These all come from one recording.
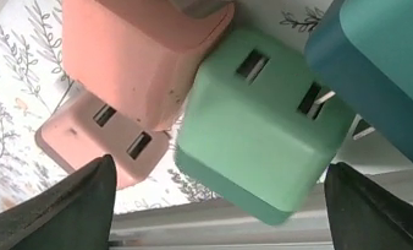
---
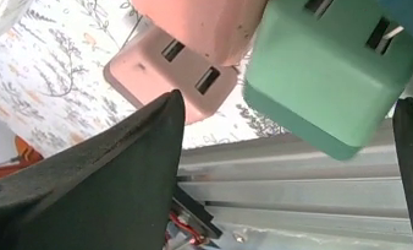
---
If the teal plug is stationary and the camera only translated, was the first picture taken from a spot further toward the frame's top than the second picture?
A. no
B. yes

B

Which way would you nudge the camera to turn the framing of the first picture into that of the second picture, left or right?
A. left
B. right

A

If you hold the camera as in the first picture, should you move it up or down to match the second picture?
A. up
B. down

B

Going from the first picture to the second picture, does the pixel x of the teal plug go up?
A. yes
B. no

A

